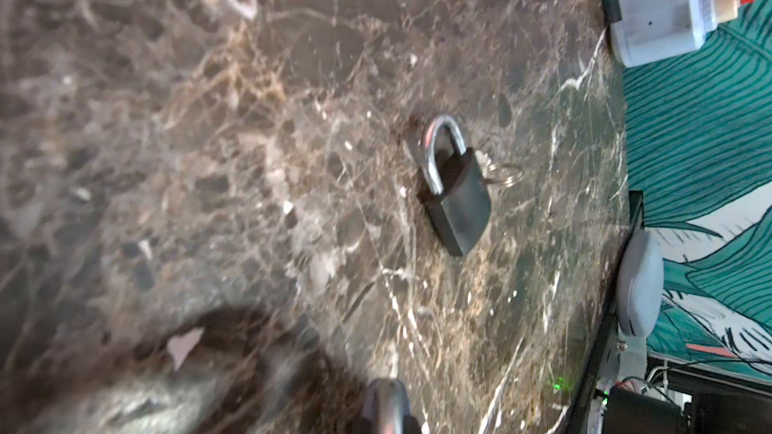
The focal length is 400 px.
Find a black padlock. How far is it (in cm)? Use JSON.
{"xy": [458, 202], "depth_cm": 15.1}
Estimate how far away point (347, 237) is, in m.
0.122
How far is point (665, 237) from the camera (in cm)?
54.5
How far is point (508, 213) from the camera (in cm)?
21.3
